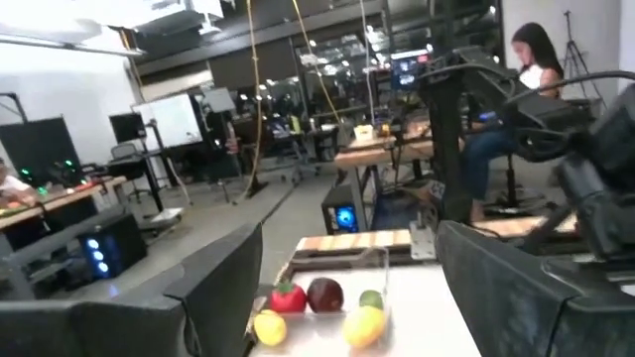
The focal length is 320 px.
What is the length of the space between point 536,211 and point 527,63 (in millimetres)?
1080

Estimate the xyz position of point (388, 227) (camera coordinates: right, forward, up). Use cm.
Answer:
(51.8, 246.3, -35.3)

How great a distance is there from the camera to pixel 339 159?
2001mm

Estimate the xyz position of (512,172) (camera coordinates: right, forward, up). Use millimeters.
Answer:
(1457, 2425, 72)

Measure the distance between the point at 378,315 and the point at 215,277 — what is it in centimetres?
49.3

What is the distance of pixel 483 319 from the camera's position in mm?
81

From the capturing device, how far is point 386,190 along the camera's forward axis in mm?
3136

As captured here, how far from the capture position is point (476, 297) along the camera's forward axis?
8.4cm

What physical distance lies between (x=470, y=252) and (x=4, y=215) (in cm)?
336.4

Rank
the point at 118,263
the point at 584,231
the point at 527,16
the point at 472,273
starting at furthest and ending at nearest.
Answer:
1. the point at 527,16
2. the point at 118,263
3. the point at 584,231
4. the point at 472,273

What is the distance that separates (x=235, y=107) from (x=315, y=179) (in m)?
1.57

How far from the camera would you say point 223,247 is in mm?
83

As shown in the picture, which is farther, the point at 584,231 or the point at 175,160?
the point at 175,160

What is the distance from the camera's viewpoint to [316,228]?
312.9cm

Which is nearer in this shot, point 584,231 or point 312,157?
point 584,231

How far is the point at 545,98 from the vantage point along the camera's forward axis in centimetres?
41.3

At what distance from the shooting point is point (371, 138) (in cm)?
237.4

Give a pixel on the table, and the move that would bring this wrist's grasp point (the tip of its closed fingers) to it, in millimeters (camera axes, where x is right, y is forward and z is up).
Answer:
(382,155), offset (360, 1819, 177)
